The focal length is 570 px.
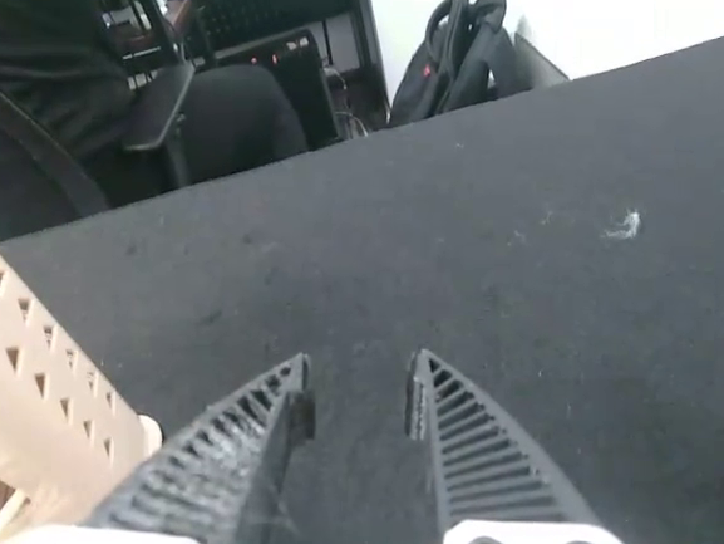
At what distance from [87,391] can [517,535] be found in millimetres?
201

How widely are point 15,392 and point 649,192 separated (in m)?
0.320

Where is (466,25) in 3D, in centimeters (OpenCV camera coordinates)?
(17.0, -40.2, 94.0)

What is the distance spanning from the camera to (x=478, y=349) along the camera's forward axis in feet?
0.914

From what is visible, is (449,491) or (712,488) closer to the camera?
(449,491)

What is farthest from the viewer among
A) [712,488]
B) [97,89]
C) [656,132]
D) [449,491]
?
[97,89]

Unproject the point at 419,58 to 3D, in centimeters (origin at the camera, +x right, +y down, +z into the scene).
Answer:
(10.3, -38.3, 103.0)

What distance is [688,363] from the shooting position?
251 millimetres

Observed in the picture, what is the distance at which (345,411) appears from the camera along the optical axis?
27.1 cm

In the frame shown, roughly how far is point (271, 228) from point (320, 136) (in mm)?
921

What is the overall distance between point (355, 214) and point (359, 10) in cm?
95.7

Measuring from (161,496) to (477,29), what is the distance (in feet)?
3.166

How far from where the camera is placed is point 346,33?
1.276 meters

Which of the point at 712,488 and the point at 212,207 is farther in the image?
the point at 212,207

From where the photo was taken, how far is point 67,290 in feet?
1.246

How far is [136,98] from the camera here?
77.5 cm

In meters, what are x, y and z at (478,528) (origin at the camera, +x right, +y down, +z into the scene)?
(0.016, 0.036, 0.080)

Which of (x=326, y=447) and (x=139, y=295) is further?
(x=139, y=295)

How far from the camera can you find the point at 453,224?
0.343 m

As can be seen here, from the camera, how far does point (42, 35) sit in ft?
2.082

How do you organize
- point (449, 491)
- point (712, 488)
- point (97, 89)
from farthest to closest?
1. point (97, 89)
2. point (712, 488)
3. point (449, 491)

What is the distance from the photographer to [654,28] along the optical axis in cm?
67.1

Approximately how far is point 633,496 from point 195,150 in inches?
28.63
